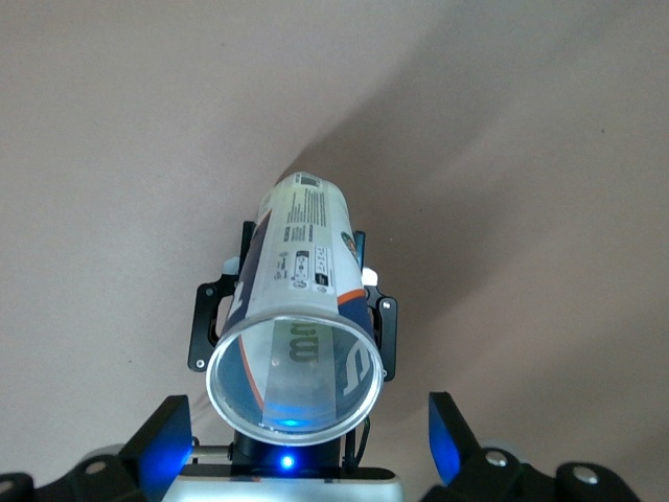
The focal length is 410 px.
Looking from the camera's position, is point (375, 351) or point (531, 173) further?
point (531, 173)

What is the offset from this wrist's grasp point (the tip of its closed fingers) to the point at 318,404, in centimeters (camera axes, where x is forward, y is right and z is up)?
(3.0, 0.2, -1.3)

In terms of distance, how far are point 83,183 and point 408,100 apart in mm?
280

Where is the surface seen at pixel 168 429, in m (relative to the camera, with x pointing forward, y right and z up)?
(0.129, -0.054, -0.057)

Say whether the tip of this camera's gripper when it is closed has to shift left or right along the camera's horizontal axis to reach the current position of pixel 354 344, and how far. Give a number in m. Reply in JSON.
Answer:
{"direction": "right", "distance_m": 0.019}

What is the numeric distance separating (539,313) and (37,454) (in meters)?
0.61

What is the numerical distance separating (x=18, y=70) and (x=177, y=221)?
6.20 inches

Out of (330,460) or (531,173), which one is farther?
(531,173)

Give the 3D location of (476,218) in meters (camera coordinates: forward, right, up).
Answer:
(0.360, 0.124, 0.031)

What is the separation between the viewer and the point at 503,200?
1.153 feet

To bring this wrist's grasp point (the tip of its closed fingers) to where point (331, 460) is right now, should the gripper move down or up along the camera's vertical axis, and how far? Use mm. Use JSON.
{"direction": "down", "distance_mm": 44}

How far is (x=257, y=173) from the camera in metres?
0.34

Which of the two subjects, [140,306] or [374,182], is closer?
[374,182]

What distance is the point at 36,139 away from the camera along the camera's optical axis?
32.6cm

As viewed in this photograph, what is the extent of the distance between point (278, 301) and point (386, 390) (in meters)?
0.32

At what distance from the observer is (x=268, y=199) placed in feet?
0.90

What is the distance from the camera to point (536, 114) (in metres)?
0.32

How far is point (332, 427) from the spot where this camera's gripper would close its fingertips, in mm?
33

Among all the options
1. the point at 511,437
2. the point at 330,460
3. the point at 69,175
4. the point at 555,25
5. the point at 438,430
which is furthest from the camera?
the point at 511,437

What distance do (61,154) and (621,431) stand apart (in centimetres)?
65.5

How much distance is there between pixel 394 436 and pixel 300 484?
0.34m

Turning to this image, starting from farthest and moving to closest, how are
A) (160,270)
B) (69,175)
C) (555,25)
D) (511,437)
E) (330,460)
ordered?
(511,437)
(160,270)
(69,175)
(555,25)
(330,460)

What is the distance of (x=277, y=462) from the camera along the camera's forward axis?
192mm

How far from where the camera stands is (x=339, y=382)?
0.652 feet

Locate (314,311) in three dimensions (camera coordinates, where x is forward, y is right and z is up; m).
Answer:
(0.164, -0.009, -0.024)

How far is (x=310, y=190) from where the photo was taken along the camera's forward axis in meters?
0.26

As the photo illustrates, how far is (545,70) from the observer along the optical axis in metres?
0.30
